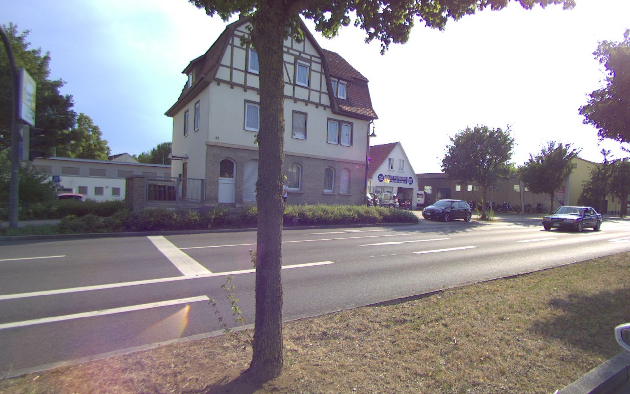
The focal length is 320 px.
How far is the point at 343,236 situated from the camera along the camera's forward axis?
11955 millimetres

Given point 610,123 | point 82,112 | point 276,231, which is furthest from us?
point 82,112

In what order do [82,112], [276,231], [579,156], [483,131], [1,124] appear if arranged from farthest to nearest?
[82,112] > [579,156] > [483,131] > [1,124] > [276,231]

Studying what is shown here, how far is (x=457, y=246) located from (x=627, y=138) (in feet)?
16.2

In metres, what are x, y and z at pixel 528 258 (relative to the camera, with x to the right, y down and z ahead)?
(5.39, 1.46, 8.25)

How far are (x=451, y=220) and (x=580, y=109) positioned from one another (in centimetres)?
1416

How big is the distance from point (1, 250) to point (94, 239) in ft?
7.79

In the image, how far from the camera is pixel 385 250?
9.20 metres

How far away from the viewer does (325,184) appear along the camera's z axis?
20.9 meters

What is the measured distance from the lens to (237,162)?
17.2 m

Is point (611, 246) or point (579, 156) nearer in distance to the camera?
point (611, 246)

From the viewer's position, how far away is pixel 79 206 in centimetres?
1371

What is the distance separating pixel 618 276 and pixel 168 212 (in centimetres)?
1319

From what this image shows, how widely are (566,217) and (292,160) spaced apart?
622 inches

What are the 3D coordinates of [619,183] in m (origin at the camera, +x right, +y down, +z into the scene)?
(40.27, -2.04, 43.05)

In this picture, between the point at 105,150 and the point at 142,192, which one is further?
the point at 105,150

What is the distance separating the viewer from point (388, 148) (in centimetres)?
3842

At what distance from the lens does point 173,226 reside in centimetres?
1252

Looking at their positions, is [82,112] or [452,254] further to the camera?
[82,112]

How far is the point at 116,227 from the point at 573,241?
1688 centimetres

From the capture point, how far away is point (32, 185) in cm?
1515

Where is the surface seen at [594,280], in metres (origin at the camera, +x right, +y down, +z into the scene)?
(4.80, 1.35, 5.59)

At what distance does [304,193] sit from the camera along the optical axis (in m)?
19.7
